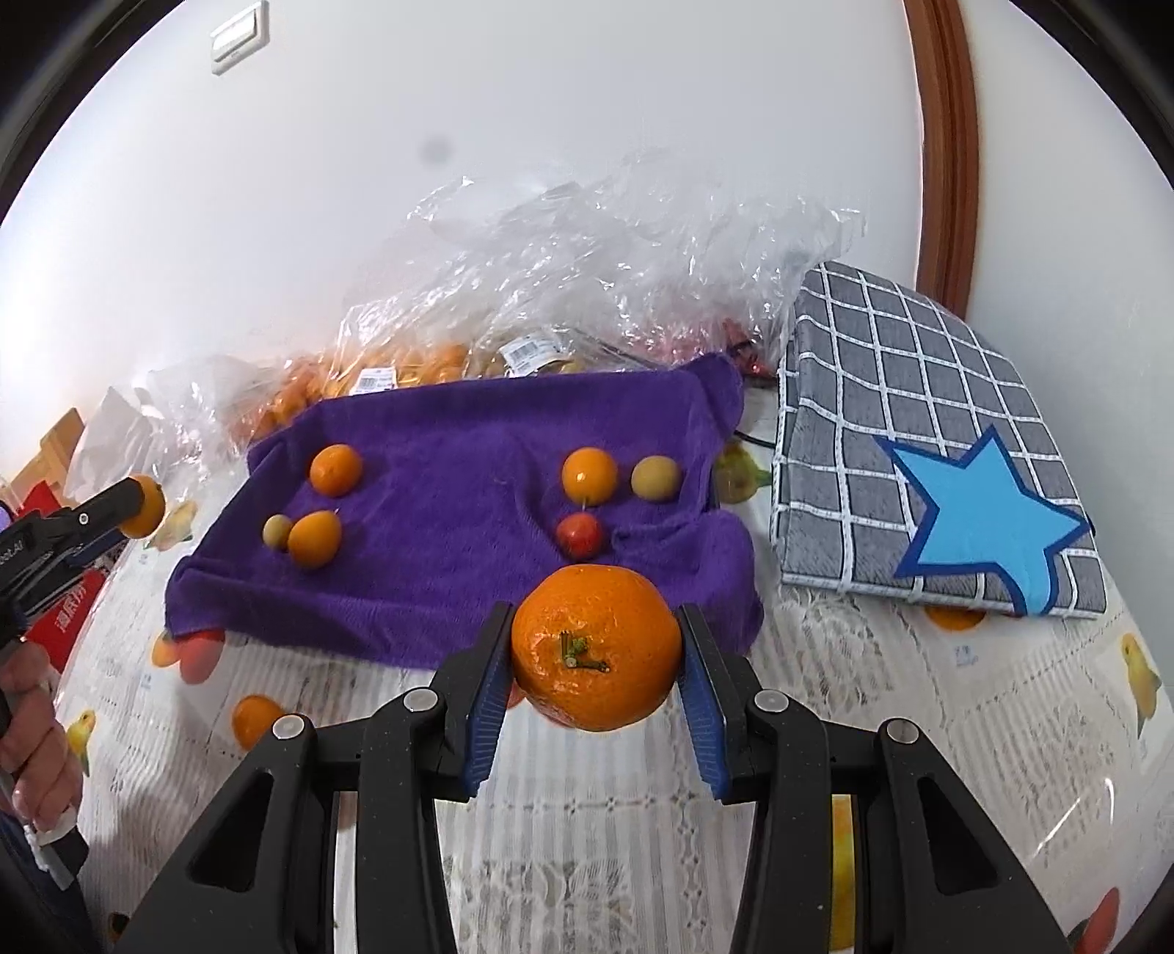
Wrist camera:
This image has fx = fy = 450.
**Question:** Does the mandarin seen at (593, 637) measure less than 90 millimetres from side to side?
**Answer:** yes

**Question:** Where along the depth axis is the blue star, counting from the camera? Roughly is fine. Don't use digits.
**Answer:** one hundred eighty-eight millimetres

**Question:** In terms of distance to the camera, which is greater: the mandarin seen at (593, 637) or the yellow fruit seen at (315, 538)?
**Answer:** the yellow fruit

